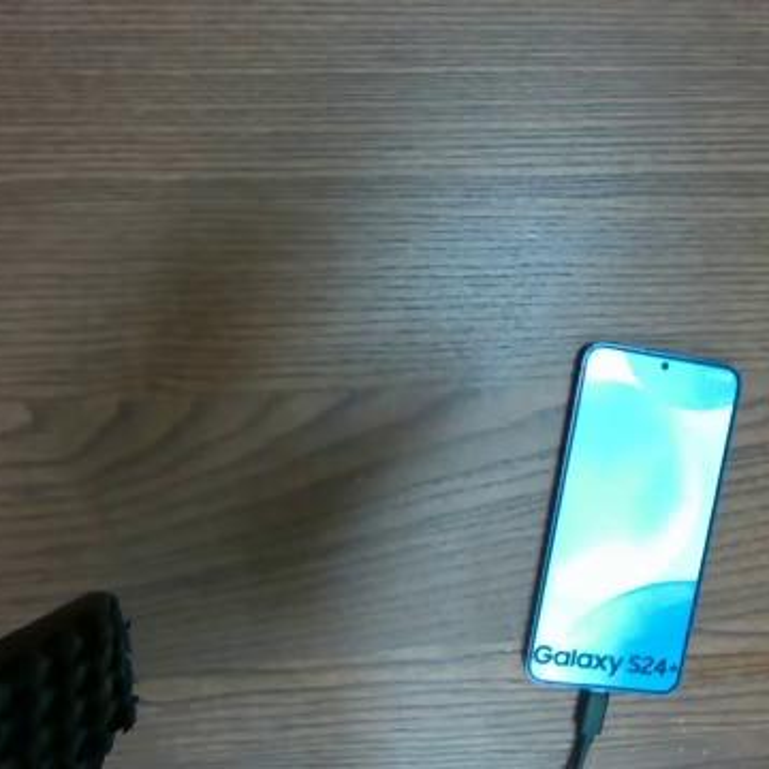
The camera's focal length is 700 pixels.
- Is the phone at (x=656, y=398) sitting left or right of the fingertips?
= right
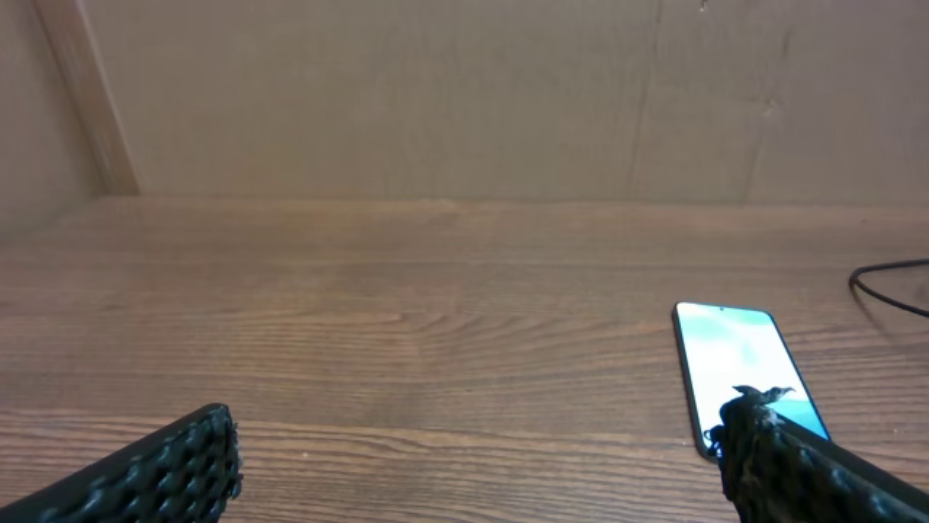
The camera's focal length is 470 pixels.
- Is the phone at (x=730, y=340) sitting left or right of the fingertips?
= right
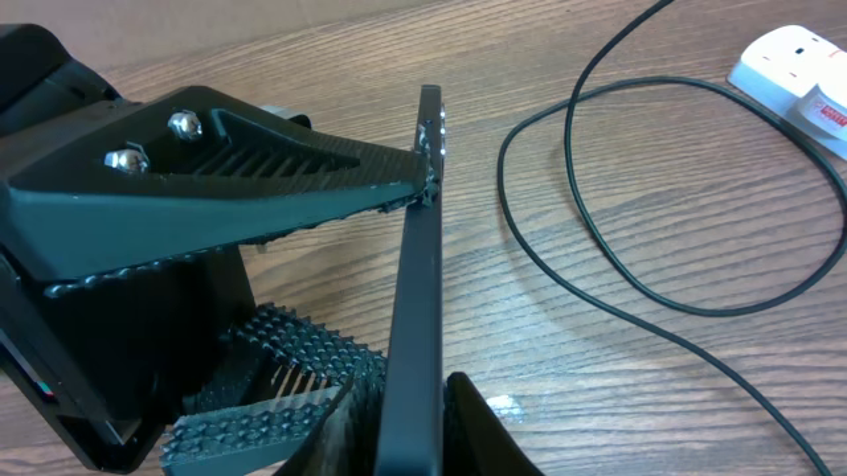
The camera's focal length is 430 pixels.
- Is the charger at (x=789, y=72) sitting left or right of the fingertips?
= right
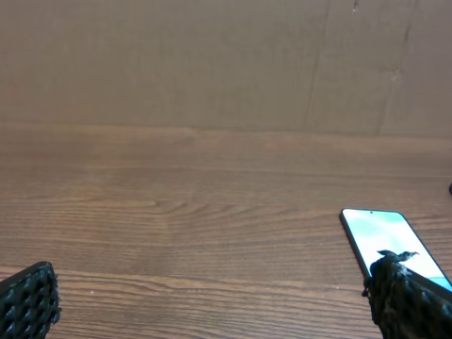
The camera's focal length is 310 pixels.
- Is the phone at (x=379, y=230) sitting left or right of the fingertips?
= right
